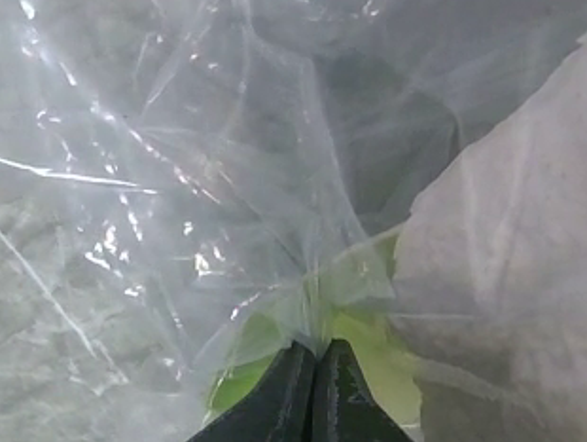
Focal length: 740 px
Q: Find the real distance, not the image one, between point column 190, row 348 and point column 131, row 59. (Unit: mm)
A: approx. 73 mm
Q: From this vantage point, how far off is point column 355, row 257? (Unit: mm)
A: approx. 154 mm
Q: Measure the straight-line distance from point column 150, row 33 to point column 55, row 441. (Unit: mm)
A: approx. 119 mm
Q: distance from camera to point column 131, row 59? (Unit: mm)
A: approx. 153 mm
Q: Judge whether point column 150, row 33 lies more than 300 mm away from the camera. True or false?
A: false
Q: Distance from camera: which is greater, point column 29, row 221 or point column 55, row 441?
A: point column 55, row 441
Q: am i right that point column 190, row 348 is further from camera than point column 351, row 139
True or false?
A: true
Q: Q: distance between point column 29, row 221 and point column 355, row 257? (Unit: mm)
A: approx. 76 mm
